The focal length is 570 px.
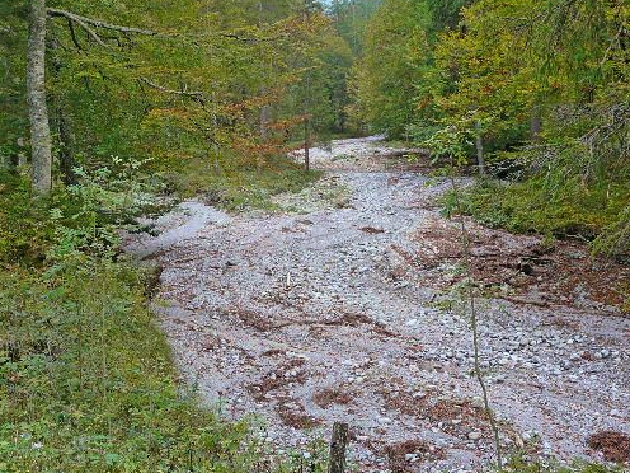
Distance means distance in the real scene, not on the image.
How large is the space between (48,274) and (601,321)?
928 centimetres

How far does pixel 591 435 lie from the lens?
7016 mm

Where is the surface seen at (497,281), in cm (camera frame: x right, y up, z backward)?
(403, -99, -1272)

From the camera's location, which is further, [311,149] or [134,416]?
[311,149]

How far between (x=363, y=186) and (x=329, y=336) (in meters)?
15.9

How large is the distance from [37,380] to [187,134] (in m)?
6.81

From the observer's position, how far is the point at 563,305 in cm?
1147

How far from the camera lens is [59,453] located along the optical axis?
15.2 ft

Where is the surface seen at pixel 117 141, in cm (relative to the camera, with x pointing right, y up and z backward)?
(-407, 195, -1176)

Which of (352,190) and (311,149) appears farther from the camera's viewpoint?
(311,149)

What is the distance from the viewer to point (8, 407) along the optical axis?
17.9 feet

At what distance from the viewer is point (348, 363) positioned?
936cm

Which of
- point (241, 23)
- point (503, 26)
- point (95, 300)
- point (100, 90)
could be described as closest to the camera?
point (95, 300)

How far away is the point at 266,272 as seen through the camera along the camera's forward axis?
575 inches

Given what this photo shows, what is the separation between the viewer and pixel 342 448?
436 centimetres

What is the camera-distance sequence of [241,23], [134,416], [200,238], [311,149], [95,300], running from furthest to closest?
[311,149], [241,23], [200,238], [95,300], [134,416]

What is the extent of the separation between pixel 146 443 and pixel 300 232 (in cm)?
1329

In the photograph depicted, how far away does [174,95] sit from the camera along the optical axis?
38.2 feet

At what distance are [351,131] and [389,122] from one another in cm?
1804

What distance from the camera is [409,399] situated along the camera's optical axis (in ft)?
26.4

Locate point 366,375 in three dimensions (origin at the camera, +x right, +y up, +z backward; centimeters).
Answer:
(79, -215, -887)

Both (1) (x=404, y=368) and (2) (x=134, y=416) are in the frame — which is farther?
(1) (x=404, y=368)

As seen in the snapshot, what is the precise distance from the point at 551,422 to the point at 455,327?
3.53 metres
